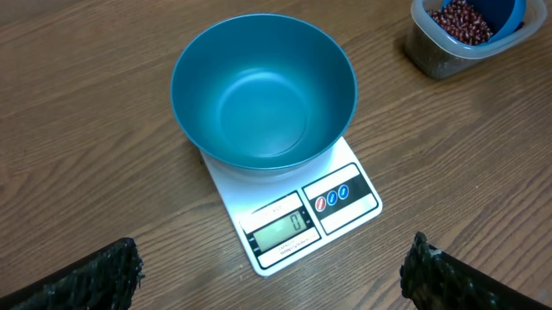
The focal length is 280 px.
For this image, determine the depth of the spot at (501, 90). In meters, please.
0.384 meters

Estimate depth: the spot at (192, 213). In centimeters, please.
30.2 centimeters

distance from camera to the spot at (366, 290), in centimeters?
28.0 centimeters

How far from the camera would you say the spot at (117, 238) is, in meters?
0.289 meters

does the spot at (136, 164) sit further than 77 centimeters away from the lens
no

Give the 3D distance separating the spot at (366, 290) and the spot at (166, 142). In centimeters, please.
27.3 centimeters

